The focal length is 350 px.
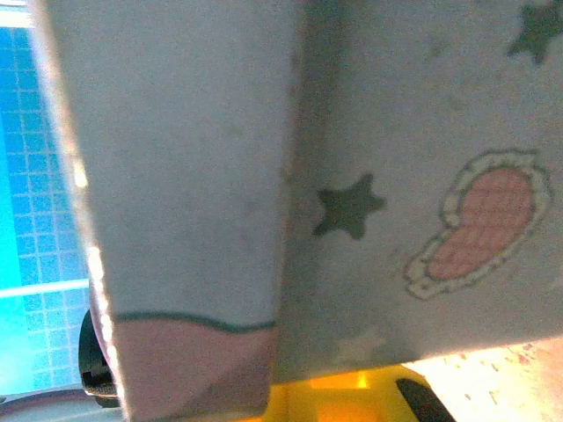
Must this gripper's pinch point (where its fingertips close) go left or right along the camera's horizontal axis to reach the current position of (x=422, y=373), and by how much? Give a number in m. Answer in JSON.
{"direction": "right", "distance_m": 0.047}

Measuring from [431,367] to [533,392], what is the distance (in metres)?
0.037

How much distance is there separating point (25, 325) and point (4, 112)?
39.5 centimetres

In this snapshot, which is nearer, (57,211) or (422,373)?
(422,373)

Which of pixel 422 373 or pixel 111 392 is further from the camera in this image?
pixel 111 392

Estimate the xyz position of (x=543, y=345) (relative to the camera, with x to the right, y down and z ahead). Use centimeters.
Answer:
(5.7, 2.9, 7.5)

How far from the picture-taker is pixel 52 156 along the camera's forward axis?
0.638 meters

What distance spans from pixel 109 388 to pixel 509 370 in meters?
0.217

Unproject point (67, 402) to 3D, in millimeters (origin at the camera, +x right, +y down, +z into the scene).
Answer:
(-160, 140, 254)

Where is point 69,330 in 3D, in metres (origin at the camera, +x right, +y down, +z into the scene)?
(-0.407, 0.221, 0.652)

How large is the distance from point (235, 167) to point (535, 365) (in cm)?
8.4

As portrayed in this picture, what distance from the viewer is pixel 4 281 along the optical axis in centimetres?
62.6

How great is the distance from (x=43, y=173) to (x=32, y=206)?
0.063m

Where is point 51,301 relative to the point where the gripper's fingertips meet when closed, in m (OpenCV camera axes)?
(-0.438, 0.129, 0.551)

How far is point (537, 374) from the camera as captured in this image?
77 mm

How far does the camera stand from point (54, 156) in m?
0.639

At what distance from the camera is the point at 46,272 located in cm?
64.1

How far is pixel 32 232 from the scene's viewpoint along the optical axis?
2.079 ft

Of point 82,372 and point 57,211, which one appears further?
point 57,211

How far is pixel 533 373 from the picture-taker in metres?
0.077

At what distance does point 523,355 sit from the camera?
7.9 centimetres

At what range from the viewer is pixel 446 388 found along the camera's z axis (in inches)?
4.21

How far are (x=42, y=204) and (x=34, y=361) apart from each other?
296 mm

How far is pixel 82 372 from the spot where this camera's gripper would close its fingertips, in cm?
17.8

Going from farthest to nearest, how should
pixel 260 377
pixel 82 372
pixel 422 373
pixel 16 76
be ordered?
pixel 16 76
pixel 82 372
pixel 422 373
pixel 260 377

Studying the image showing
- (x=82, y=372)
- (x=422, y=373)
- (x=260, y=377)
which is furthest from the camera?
(x=82, y=372)

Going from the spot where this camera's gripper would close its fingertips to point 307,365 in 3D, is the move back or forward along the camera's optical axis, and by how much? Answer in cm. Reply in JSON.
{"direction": "back", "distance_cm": 4.5}
